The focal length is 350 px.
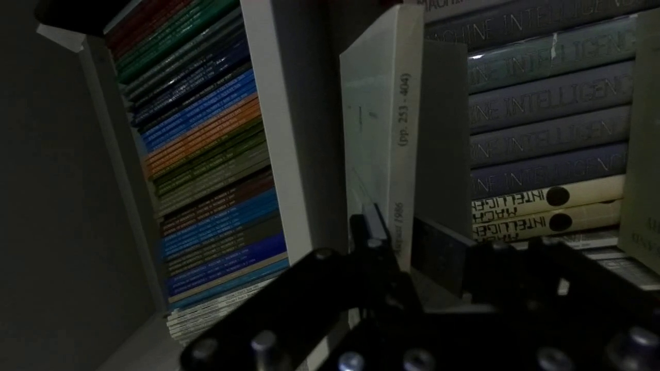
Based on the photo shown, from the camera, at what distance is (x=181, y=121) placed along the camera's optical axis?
45.2 cm

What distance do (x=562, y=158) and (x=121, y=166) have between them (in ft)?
2.21

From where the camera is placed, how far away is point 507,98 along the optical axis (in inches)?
14.73

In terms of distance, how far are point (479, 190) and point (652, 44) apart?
0.20 m

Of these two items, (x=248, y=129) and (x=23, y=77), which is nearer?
(x=248, y=129)

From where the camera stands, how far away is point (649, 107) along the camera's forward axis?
32.0cm

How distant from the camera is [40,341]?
0.49 m

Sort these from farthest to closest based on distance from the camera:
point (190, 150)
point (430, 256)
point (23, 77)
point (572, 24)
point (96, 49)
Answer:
point (96, 49) > point (23, 77) > point (190, 150) > point (572, 24) > point (430, 256)

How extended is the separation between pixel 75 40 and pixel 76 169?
0.23 meters

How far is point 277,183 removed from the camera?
302 mm

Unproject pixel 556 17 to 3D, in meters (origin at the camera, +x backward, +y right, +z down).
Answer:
(-0.349, 0.229, -0.165)

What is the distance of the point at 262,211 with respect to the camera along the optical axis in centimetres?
44.7

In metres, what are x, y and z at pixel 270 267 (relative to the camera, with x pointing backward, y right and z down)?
(-0.457, -0.070, 0.107)

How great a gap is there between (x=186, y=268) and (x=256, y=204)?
144mm

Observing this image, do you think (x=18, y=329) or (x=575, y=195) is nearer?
(x=575, y=195)

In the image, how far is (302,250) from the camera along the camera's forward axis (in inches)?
12.46

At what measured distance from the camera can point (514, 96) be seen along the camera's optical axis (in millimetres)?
372

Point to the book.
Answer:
(407, 119)
